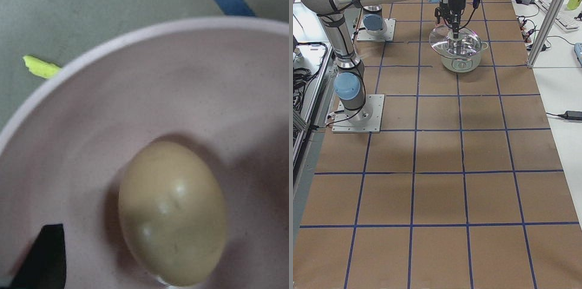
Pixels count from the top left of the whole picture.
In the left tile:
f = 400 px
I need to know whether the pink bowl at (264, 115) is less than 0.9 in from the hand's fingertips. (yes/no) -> No.
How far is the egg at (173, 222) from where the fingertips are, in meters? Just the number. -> 0.013
